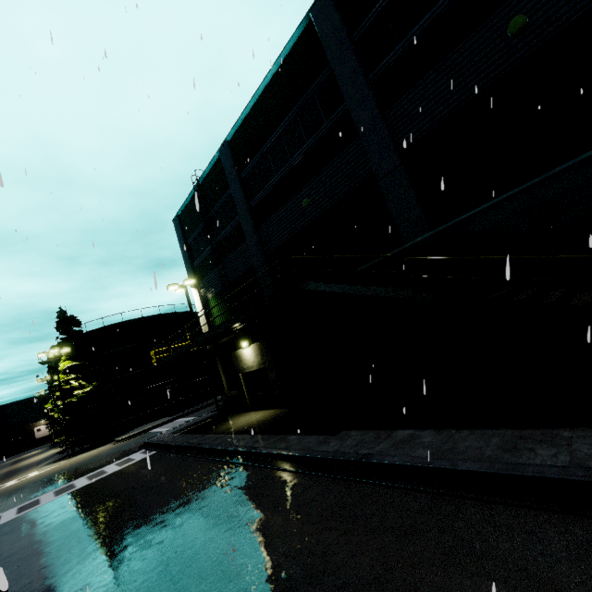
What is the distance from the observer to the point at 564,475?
427cm

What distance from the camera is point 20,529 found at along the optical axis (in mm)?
11141

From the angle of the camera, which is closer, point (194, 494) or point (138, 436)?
point (194, 494)

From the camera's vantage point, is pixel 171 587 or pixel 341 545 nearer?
pixel 341 545

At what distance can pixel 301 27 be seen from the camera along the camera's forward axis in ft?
39.0

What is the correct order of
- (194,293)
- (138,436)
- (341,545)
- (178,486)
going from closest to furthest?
(341,545), (178,486), (194,293), (138,436)

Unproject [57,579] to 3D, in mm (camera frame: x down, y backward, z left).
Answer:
(6372, -6652, 5353)

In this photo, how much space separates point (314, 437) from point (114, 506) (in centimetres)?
741

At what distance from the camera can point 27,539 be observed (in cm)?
983

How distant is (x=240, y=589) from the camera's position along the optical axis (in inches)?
179

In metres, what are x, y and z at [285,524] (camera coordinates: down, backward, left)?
(4.53, -5.85, 0.21)

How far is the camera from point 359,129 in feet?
34.6

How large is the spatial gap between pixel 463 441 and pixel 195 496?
7.55m

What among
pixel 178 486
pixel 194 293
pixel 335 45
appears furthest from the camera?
pixel 194 293

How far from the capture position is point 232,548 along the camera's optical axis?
564 centimetres

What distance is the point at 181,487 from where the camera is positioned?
995 centimetres

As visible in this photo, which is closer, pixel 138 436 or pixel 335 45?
pixel 335 45

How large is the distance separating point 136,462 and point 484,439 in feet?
57.0

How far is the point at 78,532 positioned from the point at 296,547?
8217 millimetres

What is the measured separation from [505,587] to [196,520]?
21.7ft

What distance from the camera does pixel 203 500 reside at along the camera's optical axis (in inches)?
325

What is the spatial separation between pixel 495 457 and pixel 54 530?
44.0 ft

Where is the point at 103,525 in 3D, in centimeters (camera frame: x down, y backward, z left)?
(689, -887, 578)
